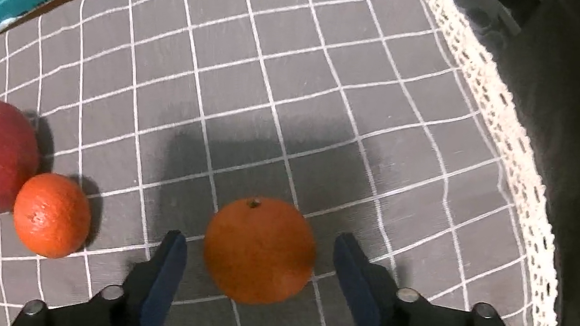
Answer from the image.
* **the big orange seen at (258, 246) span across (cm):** 4.3
